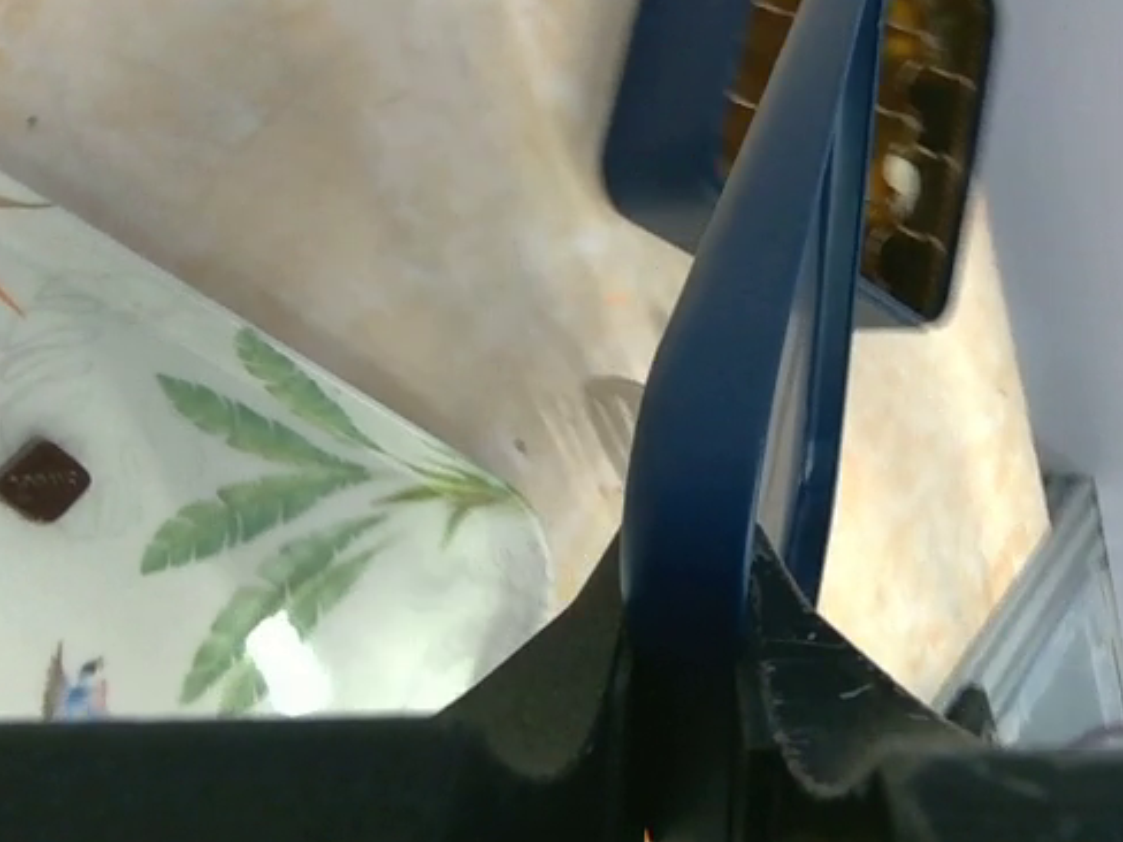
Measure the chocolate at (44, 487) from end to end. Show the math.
Actual size: about 1.8 cm
Endpoints: (13, 456), (67, 510)
Size in the image = sqrt((67 - 13)^2 + (510 - 456)^2) = 76 px
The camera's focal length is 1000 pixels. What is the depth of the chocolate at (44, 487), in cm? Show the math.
Distance = focal length * actual size / size in the image = 1000 * 1.8 / 76 = 23.7 cm
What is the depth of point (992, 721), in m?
0.648
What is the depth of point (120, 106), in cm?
26.6
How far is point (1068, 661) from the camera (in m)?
0.740
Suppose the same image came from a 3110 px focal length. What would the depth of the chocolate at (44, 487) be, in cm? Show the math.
Distance = focal length * actual size / size in the image = 3110 * 1.8 / 76 = 73.7 cm
